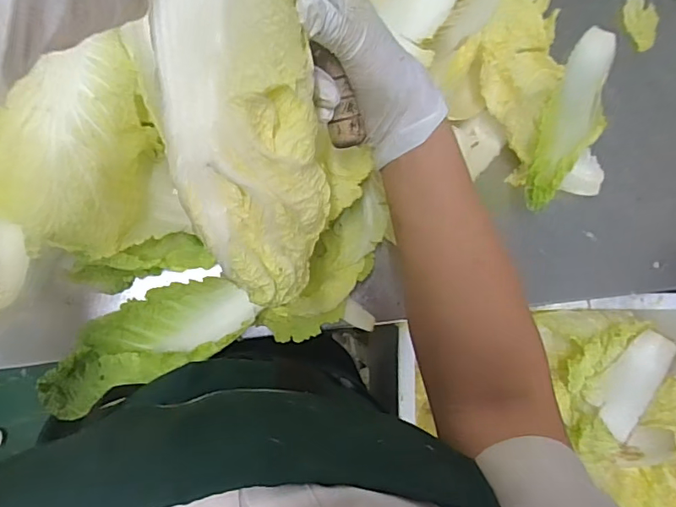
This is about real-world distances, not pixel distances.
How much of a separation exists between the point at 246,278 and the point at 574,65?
1.554ft

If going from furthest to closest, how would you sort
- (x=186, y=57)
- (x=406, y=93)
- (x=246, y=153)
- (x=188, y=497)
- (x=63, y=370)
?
(x=63, y=370), (x=406, y=93), (x=246, y=153), (x=186, y=57), (x=188, y=497)

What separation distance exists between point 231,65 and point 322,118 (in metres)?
0.10

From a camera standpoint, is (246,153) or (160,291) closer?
(246,153)

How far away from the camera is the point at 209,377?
0.39 m

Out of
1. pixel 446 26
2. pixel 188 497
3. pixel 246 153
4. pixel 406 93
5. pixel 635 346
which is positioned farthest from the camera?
pixel 635 346

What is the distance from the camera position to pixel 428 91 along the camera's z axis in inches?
13.07

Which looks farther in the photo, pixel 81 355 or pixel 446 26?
pixel 446 26

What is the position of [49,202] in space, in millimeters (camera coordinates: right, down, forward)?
(-227, -40, 392)

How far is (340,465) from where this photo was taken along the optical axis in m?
0.23

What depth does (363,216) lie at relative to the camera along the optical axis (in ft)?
1.54

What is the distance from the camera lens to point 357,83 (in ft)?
1.06

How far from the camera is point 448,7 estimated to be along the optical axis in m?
0.43

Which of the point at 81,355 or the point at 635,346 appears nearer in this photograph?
the point at 81,355

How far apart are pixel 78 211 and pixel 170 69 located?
0.20 m

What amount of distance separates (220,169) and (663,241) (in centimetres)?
54.0

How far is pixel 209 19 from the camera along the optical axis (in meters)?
0.24

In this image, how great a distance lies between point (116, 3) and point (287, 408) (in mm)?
228

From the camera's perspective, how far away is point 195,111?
251 millimetres

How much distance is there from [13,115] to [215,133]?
236mm

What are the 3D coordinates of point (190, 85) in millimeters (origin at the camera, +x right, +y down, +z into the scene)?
(-73, -83, 246)

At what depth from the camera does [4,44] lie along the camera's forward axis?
0.19 metres

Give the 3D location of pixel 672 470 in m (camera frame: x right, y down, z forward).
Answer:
(0.436, 0.283, 0.650)
